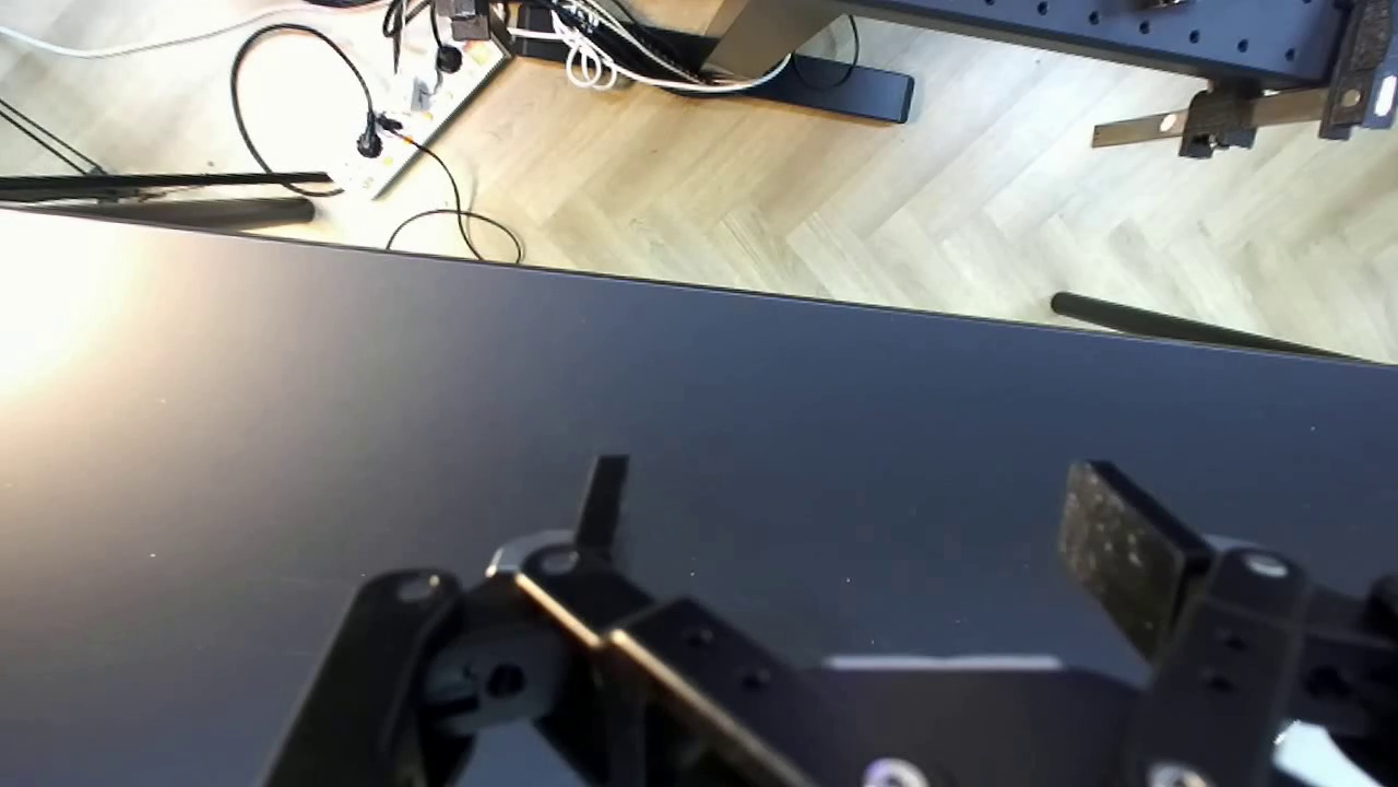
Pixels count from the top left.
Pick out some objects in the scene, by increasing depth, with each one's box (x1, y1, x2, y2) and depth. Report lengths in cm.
1. white power strip: [331, 39, 509, 199]; 128.4 cm
2. white cable: [509, 13, 791, 94]; 129.5 cm

